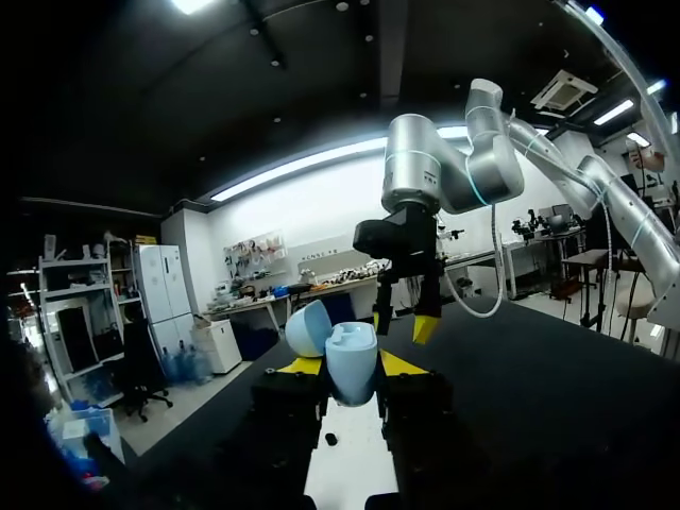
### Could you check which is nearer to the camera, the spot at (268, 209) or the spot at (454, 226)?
spot at (454, 226)

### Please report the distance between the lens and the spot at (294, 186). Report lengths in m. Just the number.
3.26

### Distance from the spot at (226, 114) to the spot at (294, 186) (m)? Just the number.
1.60

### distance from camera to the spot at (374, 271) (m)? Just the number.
2.77

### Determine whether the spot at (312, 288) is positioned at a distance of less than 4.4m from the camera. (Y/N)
Y

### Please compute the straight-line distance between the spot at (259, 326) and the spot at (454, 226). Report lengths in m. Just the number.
3.12

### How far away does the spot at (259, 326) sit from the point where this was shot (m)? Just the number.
3.05

